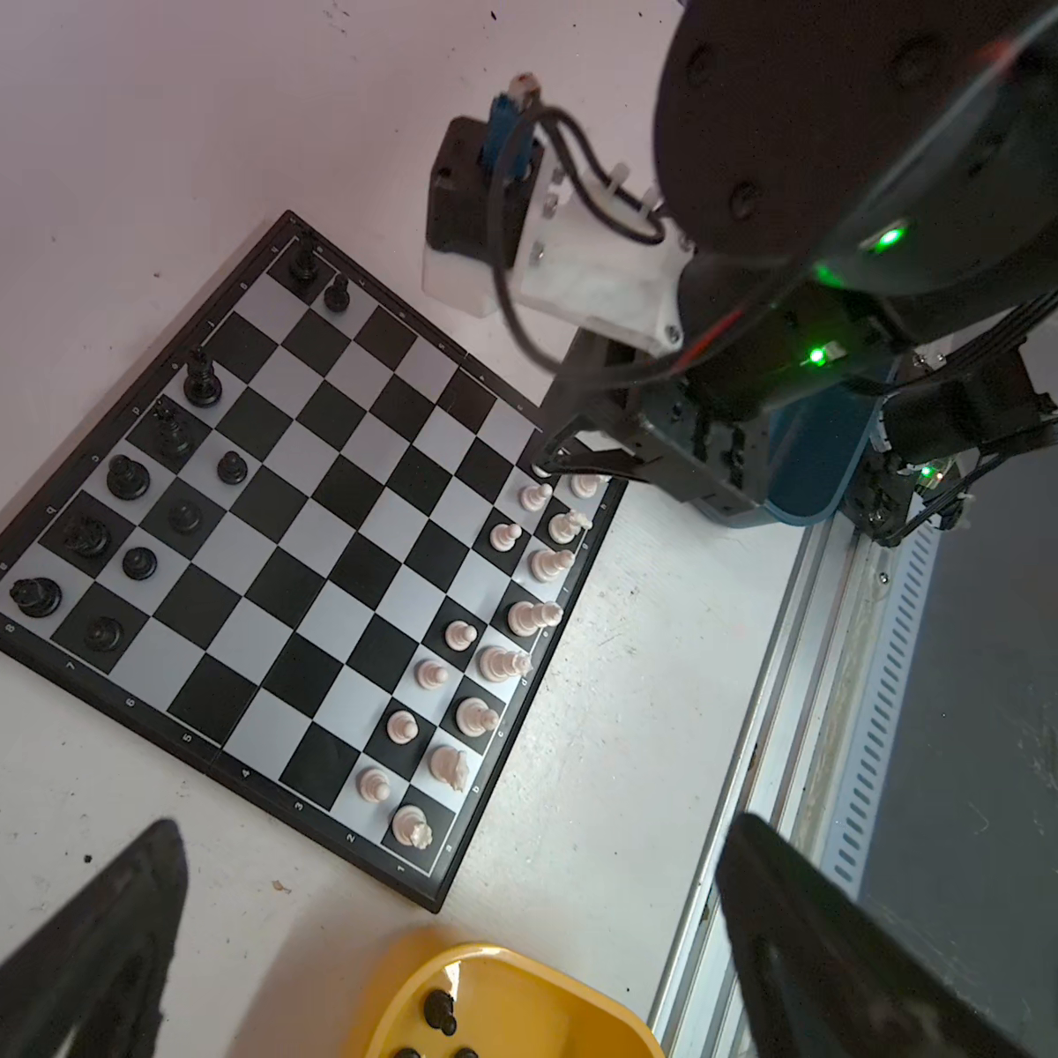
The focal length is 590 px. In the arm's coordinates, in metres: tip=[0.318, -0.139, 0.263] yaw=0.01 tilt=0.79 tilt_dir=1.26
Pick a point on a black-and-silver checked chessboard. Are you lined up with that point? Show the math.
Black-and-silver checked chessboard: at (295, 604)
Where the gripper would land, going straight down: (302, 747)
Gap right in the picture ≈ -0.008 m
Gap up in the picture ≈ 0.069 m
Picture right, in the arm's axes = (cos(yaw), sin(yaw)) = (cos(0.01), sin(0.01)) = (1.000, 0.010)
Picture up, in the arm's axes = (-sin(yaw), cos(yaw)) = (-0.010, 1.000)
Move = gap right · picture right + gap up · picture up = -0.008 · (1.000, 0.010) + 0.069 · (-0.010, 1.000) = (-0.009, 0.069) m
Goal = tip + move = (0.318, -0.139) + (-0.009, 0.069) = (0.309, -0.070) m
Length of the move = √((-0.009)² + 0.069²) = 0.070 m
Lined up (within 0.02 m)? 0.070 ≥ 0.02, so no
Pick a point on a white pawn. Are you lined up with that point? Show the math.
White pawn: at (547, 563)
Where the gripper would land, going straight down: (302, 747)
Gap right in the picture ≈ 0.142 m
Gap up in the picture ≈ 0.098 m
Picture right, in the arm's axes = (cos(yaw), sin(yaw)) = (cos(0.01), sin(0.01)) = (1.000, 0.010)
Picture up, in the arm's axes = (-sin(yaw), cos(yaw)) = (-0.010, 1.000)
Move = gap right · picture right + gap up · picture up = 0.142 · (1.000, 0.010) + 0.098 · (-0.010, 1.000) = (0.141, 0.099) m
Goal = tip + move = (0.318, -0.139) + (0.141, 0.099) = (0.459, -0.040) m
Length of the move = √(0.141² + 0.099²) = 0.172 m
Lined up (within 0.02 m)? 0.172 ≥ 0.02, so no
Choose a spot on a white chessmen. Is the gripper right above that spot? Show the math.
White chessmen: at (413, 831)
Where the gripper would land, going straight down: (302, 747)
Gap right in the picture ≈ 0.055 m
Gap up in the picture ≈ -0.038 m
Picture right, in the arm's axes = (cos(yaw), sin(yaw)) = (cos(0.01), sin(0.01)) = (1.000, 0.010)
Picture up, in the arm's axes = (-sin(yaw), cos(yaw)) = (-0.010, 1.000)
Move = gap right · picture right + gap up · picture up = 0.055 · (1.000, 0.010) + (-0.038) · (-0.010, 1.000) = (0.055, -0.037) m
Goal = tip + move = (0.318, -0.139) + (0.055, -0.037) = (0.373, -0.176) m
Length of the move = √(0.055² + (-0.037)²) = 0.066 m
Lined up (within 0.02 m)? 0.066 ≥ 0.02, so no
